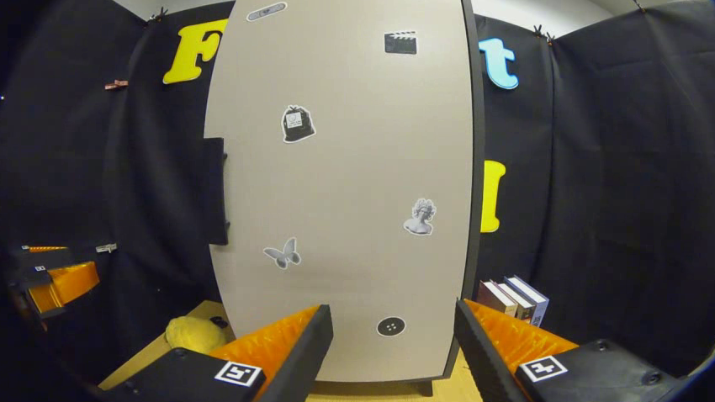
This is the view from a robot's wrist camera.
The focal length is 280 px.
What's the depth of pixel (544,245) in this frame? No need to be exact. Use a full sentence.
Pixel (544,245) has a depth from the camera of 0.84 m.
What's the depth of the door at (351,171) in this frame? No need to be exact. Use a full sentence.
The door at (351,171) has a depth from the camera of 0.29 m.
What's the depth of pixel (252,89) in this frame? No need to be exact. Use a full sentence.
Pixel (252,89) has a depth from the camera of 0.28 m.
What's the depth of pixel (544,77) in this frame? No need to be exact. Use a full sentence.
Pixel (544,77) has a depth from the camera of 0.79 m.
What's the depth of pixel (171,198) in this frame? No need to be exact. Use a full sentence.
Pixel (171,198) has a depth from the camera of 0.76 m.
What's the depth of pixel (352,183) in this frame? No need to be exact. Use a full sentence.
Pixel (352,183) has a depth from the camera of 0.29 m.
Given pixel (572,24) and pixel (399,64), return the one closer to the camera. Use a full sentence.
From the camera's viewpoint, the closer of pixel (572,24) and pixel (399,64) is pixel (399,64).
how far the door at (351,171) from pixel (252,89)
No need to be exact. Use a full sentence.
Between the door at (351,171) and pixel (252,89), the distance is 0.16 m.
